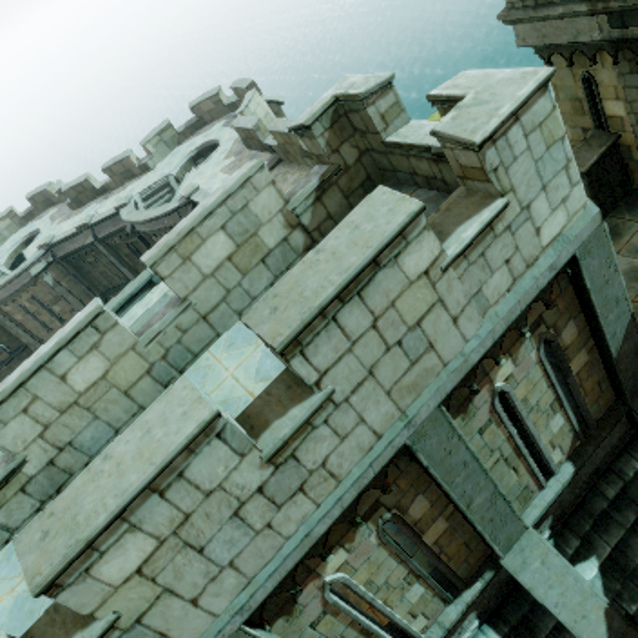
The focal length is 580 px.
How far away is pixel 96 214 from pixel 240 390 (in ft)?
100

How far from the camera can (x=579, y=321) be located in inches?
317

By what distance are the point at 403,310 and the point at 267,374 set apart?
2.42 meters

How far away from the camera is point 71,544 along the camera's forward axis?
498 centimetres

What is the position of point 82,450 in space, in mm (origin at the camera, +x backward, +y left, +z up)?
(-8395, 3325, -1849)

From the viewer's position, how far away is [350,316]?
5.67 meters

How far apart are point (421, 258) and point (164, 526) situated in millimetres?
3544

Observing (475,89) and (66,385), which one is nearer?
(475,89)

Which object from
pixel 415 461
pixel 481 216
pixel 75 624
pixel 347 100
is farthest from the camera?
pixel 347 100

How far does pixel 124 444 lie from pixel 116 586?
1.24 meters

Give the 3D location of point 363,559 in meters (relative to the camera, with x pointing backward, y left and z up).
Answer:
(-7.26, -0.57, -2.99)

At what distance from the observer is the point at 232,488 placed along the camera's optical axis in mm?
5613

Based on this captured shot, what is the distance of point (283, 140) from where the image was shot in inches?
949

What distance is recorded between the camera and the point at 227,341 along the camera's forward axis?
8.73m

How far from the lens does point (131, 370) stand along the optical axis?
838 cm

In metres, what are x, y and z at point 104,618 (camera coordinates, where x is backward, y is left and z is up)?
(-5.36, 1.92, -2.69)

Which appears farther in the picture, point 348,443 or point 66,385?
point 66,385

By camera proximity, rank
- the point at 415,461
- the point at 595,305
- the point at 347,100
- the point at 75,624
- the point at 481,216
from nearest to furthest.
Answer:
the point at 75,624, the point at 481,216, the point at 415,461, the point at 595,305, the point at 347,100

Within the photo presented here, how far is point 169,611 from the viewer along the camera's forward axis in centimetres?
570

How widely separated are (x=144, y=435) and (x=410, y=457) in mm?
3236

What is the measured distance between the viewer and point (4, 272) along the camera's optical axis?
3890cm

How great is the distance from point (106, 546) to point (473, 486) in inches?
180

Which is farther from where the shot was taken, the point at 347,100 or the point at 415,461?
the point at 347,100
